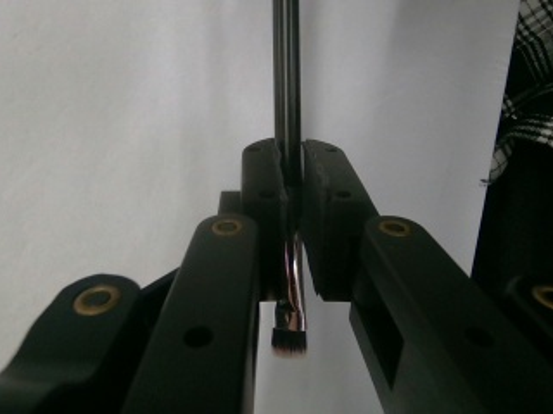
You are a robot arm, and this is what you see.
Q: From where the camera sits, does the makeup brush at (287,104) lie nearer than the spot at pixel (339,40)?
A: Yes.
